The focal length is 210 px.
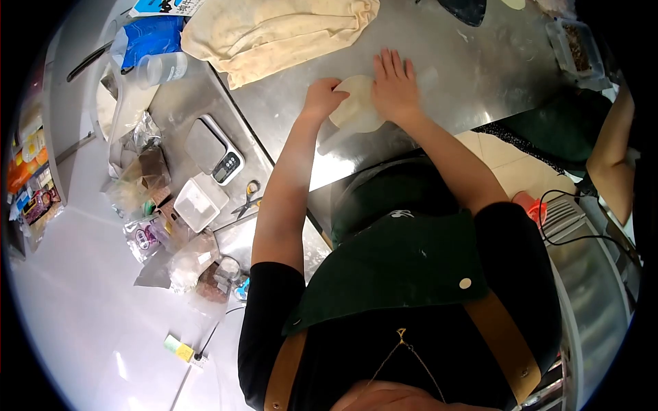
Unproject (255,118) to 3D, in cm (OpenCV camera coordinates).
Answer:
(-18.2, -22.5, 47.7)

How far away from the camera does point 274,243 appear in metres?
0.300

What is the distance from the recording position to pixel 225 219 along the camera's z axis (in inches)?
27.98

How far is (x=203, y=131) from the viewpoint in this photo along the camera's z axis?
0.481 metres

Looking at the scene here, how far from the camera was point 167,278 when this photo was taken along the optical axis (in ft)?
1.741

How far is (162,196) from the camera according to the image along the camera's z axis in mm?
664

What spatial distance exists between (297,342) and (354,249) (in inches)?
5.19

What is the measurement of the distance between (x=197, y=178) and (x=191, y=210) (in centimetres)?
22.1

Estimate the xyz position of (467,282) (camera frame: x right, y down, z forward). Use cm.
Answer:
(12.4, 6.7, 14.8)

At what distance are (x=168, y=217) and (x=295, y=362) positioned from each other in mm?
787

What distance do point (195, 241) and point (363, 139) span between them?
74.2cm

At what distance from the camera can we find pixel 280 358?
0.606 ft

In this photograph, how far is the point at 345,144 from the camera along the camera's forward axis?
18.33 inches

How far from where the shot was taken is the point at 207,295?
31.74 inches

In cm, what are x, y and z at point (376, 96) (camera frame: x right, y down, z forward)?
(9.9, -22.1, 37.0)

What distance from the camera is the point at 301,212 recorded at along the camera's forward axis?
1.158ft

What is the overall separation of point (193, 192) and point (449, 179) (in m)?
0.793
